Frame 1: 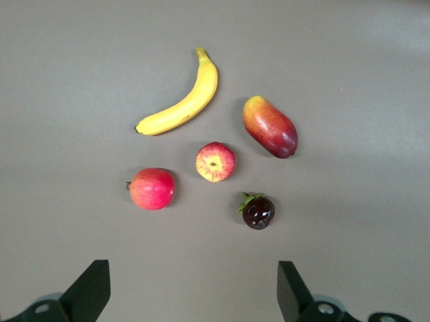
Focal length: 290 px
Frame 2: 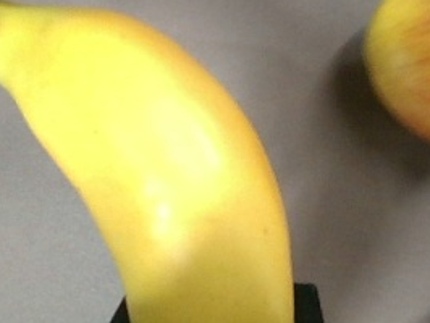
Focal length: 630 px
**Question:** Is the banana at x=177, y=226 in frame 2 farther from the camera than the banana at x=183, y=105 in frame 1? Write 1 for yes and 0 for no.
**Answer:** 0

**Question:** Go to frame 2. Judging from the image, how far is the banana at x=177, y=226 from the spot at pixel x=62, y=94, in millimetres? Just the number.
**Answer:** 36

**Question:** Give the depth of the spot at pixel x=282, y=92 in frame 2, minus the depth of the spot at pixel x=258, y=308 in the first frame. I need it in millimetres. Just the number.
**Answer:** -346

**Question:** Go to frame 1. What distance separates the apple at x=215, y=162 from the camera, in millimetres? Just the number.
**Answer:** 481

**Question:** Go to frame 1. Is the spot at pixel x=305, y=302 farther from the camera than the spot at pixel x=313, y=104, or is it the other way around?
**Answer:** spot at pixel x=313, y=104

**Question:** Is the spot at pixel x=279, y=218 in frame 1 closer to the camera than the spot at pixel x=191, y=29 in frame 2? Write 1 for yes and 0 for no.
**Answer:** 0

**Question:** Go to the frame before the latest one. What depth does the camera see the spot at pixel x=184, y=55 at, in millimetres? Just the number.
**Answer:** 528

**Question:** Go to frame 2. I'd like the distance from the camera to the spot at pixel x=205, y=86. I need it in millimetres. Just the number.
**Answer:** 130

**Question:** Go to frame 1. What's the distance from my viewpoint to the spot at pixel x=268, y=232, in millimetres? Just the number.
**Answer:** 552

